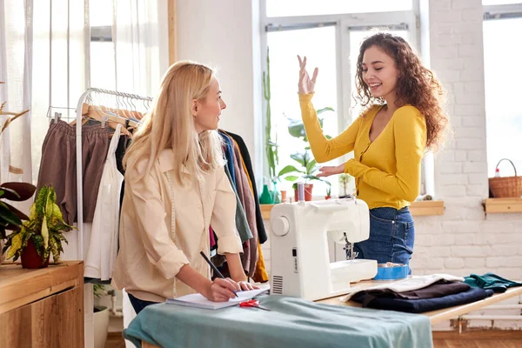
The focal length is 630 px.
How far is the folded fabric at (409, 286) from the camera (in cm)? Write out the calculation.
Edge pixels: (339, 299), (463, 278)
Actual span across the view ~ 34.9 cm
Apparent span = sqrt((463 - 339)**2 + (299 - 278)**2) = 126 px
Distance = focal length * actual span / apparent span = 630 * 34.9 / 126 = 174.5 cm
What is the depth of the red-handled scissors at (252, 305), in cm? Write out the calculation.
Edge pixels: (238, 305), (270, 310)
Actual span across the view ~ 8.1 cm
Apparent span = sqrt((270 - 238)**2 + (310 - 305)**2) = 32 px
Distance = focal length * actual span / apparent span = 630 * 8.1 / 32 = 159.5 cm
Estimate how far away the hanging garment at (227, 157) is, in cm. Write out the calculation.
Edge pixels: (223, 132), (234, 184)
Actual span across the view ~ 25.6 cm
Apparent span = sqrt((234 - 223)**2 + (184 - 132)**2) = 53 px
Distance = focal length * actual span / apparent span = 630 * 25.6 / 53 = 304.3 cm
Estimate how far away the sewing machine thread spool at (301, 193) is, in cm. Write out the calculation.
Edge pixels: (301, 182), (301, 202)
Actual span across the view ~ 5.7 cm
Apparent span = 202 - 182 = 20 px
Distance = focal length * actual span / apparent span = 630 * 5.7 / 20 = 179.6 cm
